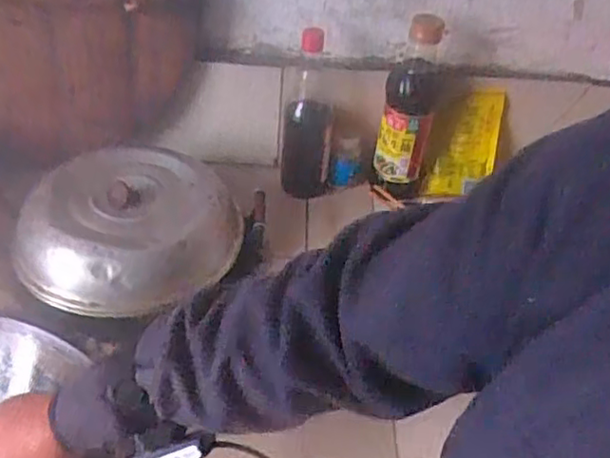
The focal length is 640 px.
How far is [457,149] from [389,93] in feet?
0.501

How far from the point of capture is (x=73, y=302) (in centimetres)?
72.6

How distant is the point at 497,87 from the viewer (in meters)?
0.949

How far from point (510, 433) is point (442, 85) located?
744 mm

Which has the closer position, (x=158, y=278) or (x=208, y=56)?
(x=158, y=278)

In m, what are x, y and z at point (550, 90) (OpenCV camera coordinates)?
(0.371, -0.209, 0.966)

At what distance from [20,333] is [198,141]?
1.263 feet

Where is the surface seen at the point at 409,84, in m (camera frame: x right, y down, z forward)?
(0.148, -0.204, 0.899)

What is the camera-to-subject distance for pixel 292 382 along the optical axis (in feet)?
1.471

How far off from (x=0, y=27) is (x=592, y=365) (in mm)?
821

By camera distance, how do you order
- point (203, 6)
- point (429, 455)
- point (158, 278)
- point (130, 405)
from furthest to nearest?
1. point (203, 6)
2. point (158, 278)
3. point (429, 455)
4. point (130, 405)

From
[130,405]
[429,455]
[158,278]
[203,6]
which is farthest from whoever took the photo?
[203,6]

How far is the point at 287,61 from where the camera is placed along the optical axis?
89.3cm

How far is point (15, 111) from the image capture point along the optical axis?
898mm

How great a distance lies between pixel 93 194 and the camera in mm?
792

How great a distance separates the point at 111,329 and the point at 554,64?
732 millimetres

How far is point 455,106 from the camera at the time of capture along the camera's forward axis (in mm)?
936

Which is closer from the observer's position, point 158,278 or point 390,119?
point 158,278

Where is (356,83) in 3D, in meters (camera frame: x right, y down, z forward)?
(0.076, -0.214, 0.935)

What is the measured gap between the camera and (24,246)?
760 millimetres

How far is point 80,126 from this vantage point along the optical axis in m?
0.918

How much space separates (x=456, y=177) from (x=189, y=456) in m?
0.660
